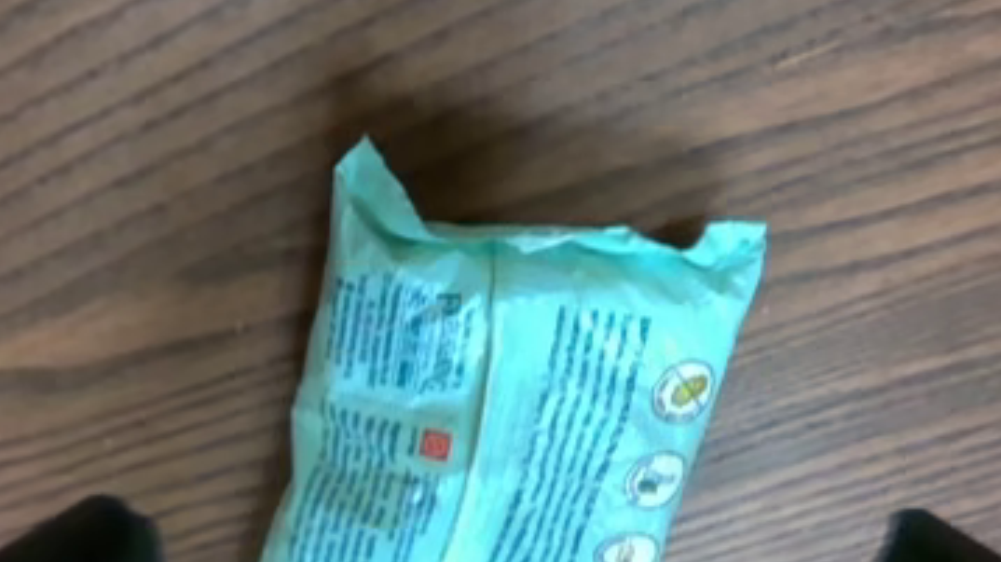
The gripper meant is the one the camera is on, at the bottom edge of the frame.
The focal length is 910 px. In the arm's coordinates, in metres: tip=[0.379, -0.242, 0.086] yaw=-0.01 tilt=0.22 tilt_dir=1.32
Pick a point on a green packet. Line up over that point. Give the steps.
Green packet: pixel (518, 353)
Spot straight below the gripper: (482, 348)
Error right in the picture ≈ 0.006 m
Error up in the picture ≈ -0.001 m
Picture right, in the arm's axes = (cos(yaw), sin(yaw)) = (cos(-0.01), sin(-0.01)) = (1.000, -0.010)
Picture up, in the arm's axes = (-sin(yaw), cos(yaw)) = (0.010, 1.000)
Move = error right × picture right + error up × picture up = 0.006 × (1.000, -0.010) + (-0.001) × (0.010, 1.000) = (0.006, -0.001) m
Target = tip + move = (0.379, -0.242) + (0.006, -0.001) = (0.385, -0.243) m
Distance to move = √(0.006² + (-0.001)²) = 0.006 m
Lined up before moving (within 0.02 m)? 0.006 < 0.02, so yes
